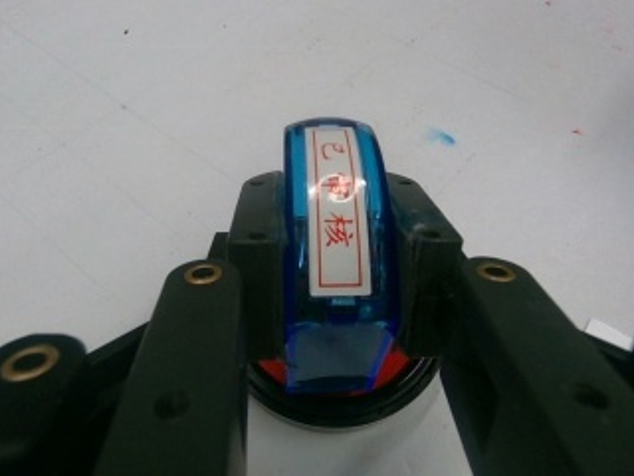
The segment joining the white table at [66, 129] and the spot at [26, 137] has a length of 16 mm.
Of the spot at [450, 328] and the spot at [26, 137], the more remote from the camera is the spot at [26, 137].
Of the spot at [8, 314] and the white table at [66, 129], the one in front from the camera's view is the spot at [8, 314].
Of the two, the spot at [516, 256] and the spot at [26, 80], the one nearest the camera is the spot at [516, 256].
